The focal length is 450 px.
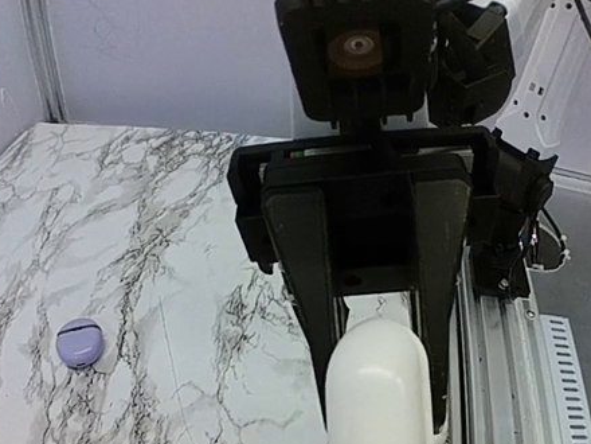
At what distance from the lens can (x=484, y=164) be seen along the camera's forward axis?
159mm

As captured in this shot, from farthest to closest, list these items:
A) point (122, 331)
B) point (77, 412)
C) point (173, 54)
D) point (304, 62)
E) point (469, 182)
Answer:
point (173, 54) → point (122, 331) → point (77, 412) → point (469, 182) → point (304, 62)

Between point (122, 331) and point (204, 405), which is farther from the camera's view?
point (122, 331)

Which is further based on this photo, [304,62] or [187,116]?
[187,116]

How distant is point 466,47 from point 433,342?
17.5cm

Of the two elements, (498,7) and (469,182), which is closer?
(469,182)

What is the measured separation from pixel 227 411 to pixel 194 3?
57.2 cm

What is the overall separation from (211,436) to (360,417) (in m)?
0.29

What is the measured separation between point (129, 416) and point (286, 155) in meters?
0.30

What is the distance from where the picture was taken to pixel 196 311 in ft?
1.46

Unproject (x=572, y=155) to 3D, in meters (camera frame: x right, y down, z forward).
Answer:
(0.457, -0.117, 0.651)

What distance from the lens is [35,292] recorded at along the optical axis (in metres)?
0.45

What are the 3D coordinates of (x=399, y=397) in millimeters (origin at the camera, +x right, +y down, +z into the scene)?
(25, 44, 105)

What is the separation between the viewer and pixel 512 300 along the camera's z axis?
45.8 centimetres

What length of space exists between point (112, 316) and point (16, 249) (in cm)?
18.8

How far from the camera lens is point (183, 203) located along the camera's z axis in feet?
1.87

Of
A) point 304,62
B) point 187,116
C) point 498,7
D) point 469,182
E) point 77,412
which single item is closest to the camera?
point 304,62

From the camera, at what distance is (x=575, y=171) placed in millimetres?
665

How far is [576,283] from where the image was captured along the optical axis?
0.48 m

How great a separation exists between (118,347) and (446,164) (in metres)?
0.37

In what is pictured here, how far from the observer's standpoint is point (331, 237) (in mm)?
160

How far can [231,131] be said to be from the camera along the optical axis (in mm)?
769

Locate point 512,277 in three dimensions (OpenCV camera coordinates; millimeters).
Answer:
(229, 58, 440)
